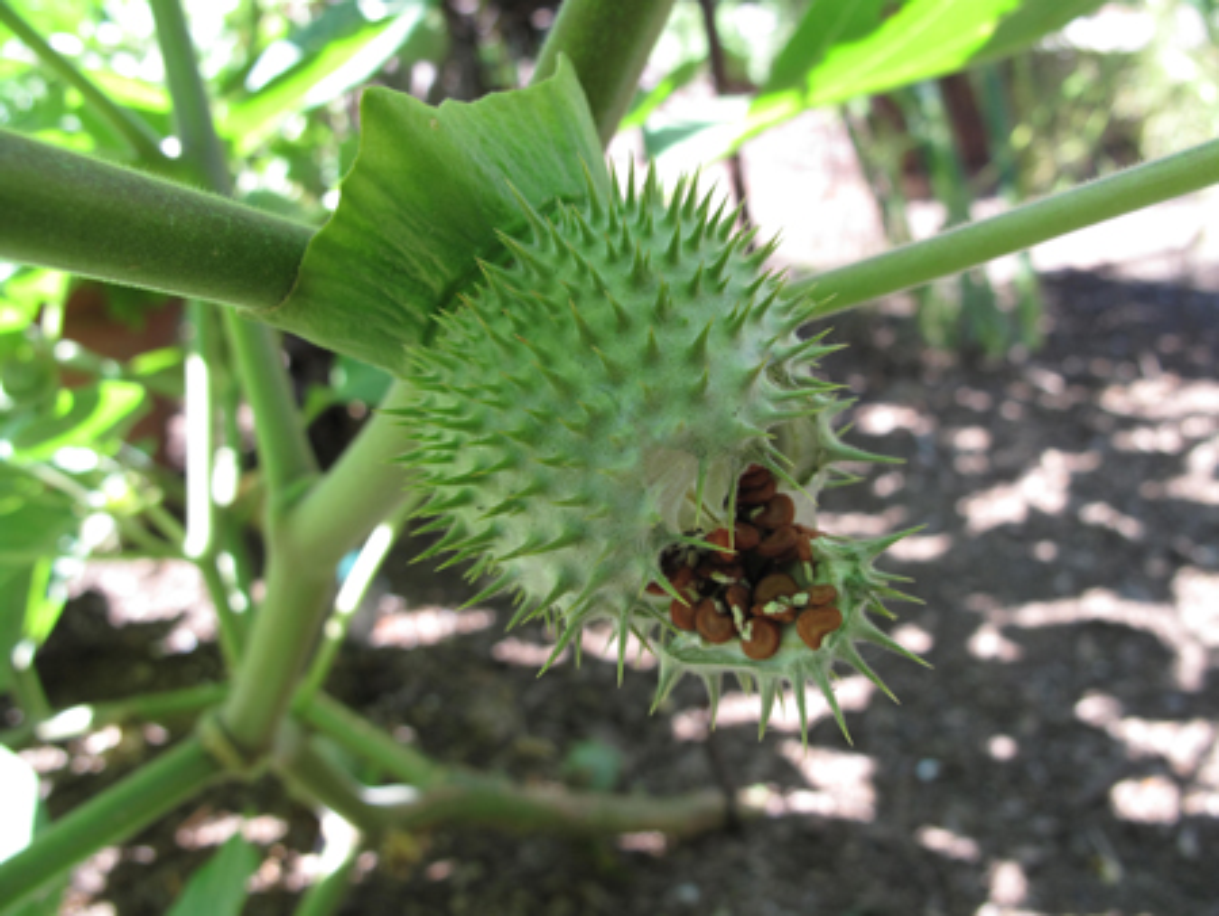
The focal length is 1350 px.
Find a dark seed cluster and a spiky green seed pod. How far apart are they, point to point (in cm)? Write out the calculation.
Dark seed cluster: pixel (751, 575), depth: about 12.8 cm
Spiky green seed pod: pixel (632, 426), depth: about 11.5 cm
Offset in the image plane: about 1.8 cm
Depth offset = 12.8 - 11.5 = 1.3 cm
Distance = sqrt(offset in the image plane^2 + depth offset^2) = sqrt(1.8^2 + 1.3^2) = 2.2 cm
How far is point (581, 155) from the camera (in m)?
0.131
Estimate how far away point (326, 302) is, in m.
0.122
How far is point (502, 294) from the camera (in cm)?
12.6
